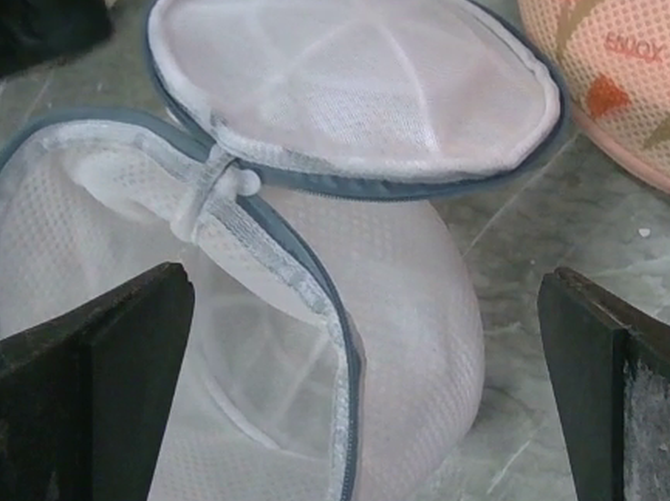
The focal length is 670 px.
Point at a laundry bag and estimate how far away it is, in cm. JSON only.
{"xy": [365, 101], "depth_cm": 21.8}
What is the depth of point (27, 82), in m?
0.409
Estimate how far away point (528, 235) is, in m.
0.298
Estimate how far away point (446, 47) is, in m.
0.245
